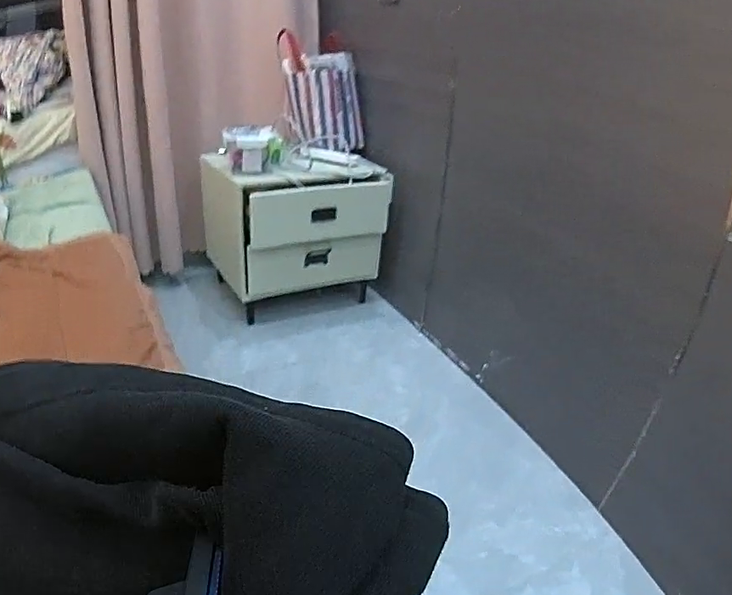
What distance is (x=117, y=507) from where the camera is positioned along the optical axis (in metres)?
0.121

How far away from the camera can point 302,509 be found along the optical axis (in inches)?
3.77

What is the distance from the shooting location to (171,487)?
12.2 centimetres

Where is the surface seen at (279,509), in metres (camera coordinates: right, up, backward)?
(-0.016, -0.040, -0.096)

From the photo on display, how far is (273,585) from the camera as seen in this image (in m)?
0.084

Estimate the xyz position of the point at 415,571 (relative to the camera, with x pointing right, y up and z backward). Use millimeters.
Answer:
(11, -51, -92)

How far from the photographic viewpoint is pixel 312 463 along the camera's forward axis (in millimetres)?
104

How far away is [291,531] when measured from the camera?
92 millimetres

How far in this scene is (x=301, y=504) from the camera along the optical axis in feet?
0.316

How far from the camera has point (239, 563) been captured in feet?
0.290
